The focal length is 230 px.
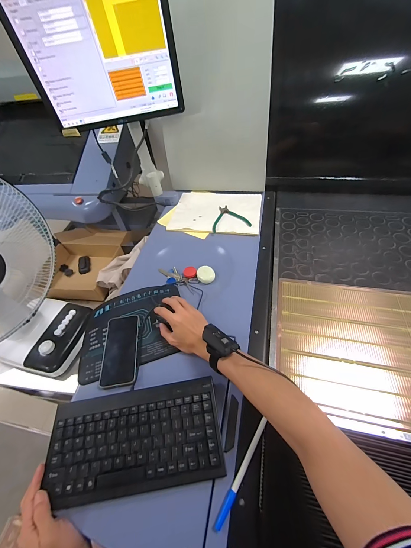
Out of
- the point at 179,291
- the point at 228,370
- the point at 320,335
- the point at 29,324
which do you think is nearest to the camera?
the point at 228,370

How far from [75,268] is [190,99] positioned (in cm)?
88.8

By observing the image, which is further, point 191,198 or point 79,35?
point 191,198

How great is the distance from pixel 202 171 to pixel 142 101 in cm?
30.3

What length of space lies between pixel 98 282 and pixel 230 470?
0.771m

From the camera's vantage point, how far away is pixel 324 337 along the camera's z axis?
499 millimetres

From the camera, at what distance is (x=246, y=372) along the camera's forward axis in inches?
14.73

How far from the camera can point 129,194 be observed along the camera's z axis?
2327 millimetres

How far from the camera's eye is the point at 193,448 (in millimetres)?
372

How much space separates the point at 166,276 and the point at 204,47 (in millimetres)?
669

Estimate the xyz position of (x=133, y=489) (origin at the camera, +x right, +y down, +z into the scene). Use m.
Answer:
(-0.111, 0.333, 0.353)

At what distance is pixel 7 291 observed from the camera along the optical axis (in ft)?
2.201

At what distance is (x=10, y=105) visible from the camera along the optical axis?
154.6cm

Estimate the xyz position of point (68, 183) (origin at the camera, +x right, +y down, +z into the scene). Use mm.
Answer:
(-805, -530, 1344)

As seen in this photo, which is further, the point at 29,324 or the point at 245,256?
the point at 29,324

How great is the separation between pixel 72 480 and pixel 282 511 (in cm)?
32.2

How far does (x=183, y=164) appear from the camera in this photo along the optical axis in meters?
0.870

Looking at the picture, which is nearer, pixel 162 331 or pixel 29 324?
pixel 162 331

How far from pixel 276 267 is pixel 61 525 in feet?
2.081

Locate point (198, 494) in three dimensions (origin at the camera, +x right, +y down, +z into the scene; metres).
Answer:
(-0.011, 0.343, 0.356)

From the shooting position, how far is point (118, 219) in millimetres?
1690

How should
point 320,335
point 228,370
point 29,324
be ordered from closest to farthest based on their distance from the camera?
point 228,370, point 320,335, point 29,324

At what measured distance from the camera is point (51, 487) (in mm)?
356
